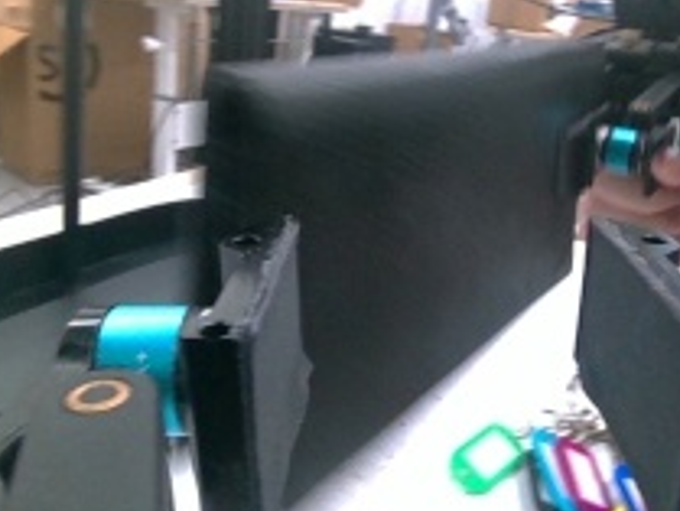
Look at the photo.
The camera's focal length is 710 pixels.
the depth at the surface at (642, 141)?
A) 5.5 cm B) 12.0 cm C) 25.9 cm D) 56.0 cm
C) 25.9 cm
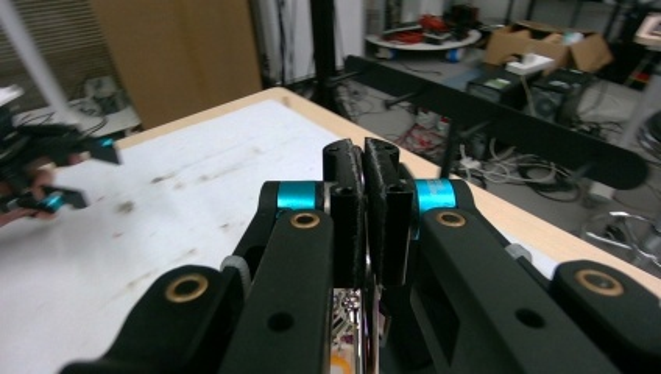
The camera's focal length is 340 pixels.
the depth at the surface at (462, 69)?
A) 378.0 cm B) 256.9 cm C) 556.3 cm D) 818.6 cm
B) 256.9 cm
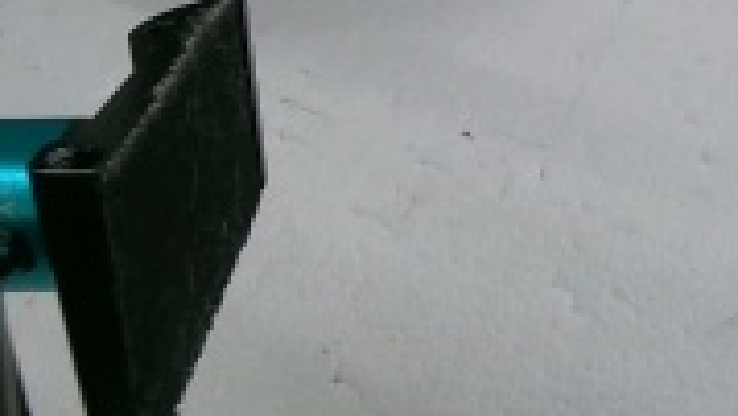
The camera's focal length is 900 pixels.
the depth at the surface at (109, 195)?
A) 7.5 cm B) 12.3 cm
A) 7.5 cm
